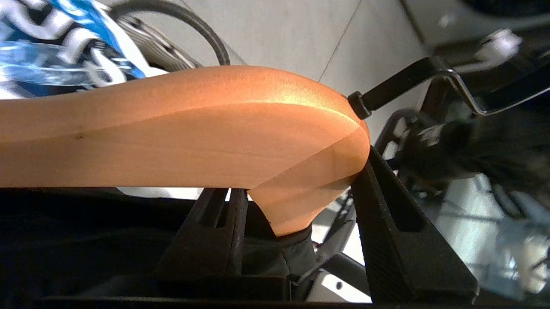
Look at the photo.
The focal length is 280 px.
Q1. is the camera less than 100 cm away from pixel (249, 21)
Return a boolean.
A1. True

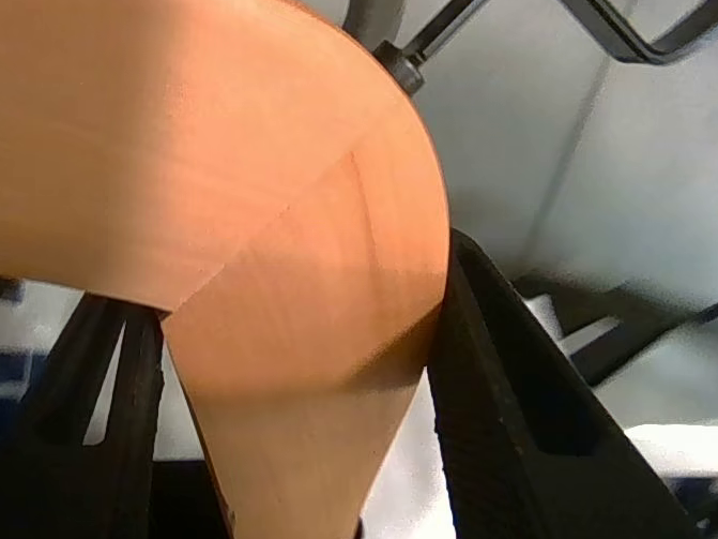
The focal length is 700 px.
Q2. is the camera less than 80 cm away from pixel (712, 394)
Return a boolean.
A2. True

